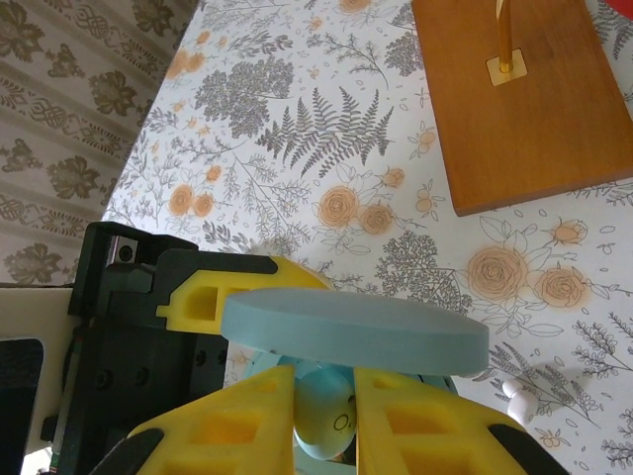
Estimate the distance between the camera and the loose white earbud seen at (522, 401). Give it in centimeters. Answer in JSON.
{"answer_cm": 24.3}
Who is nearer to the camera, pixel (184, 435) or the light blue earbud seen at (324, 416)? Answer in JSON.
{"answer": "pixel (184, 435)"}
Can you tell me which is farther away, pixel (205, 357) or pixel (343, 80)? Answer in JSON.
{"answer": "pixel (343, 80)"}
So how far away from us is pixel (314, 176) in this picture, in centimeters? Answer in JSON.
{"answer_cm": 38.3}
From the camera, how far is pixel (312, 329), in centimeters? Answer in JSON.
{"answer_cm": 7.0}
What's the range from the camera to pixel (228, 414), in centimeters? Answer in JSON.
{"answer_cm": 7.1}
